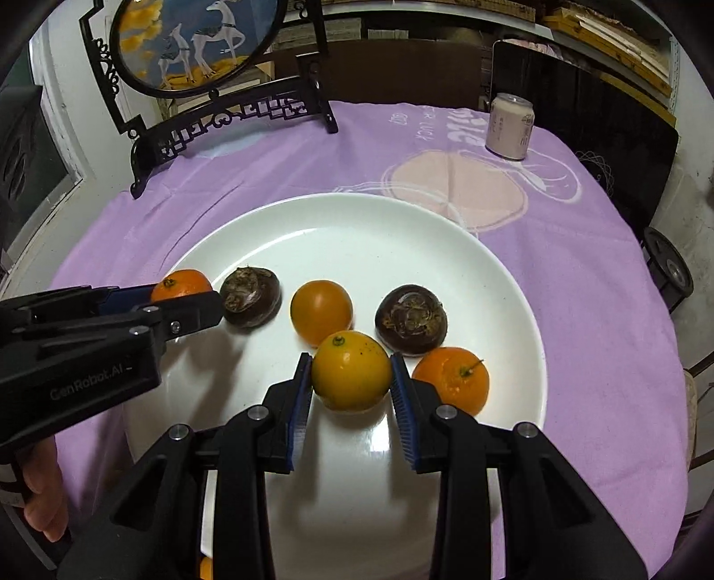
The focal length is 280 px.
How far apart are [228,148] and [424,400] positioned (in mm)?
498

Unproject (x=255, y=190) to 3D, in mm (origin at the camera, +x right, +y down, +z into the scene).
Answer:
(-114, -117, 290)

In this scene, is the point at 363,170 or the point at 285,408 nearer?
the point at 285,408

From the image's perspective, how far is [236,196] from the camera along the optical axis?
285mm

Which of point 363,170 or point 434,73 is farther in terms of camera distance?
point 434,73

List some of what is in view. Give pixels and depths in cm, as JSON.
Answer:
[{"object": "pale matte can", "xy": [510, 126], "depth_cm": 27.2}, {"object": "yellow-orange citrus", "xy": [351, 370], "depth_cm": 10.2}]

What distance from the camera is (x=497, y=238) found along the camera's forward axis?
0.210 meters

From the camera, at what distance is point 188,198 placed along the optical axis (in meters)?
0.307

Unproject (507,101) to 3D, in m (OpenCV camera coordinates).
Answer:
(0.205, -0.255, 0.258)

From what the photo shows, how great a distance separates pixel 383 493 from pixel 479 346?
9.9 cm

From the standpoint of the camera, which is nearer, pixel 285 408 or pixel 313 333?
pixel 285 408

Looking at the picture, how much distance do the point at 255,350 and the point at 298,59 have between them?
447 millimetres

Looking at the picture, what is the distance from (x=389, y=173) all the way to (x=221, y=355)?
251mm

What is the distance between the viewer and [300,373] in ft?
0.333

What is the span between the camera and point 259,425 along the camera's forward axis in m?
0.070

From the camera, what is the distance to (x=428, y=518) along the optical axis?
100mm

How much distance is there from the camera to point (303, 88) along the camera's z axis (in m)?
0.371

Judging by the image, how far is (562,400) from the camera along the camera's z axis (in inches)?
5.01
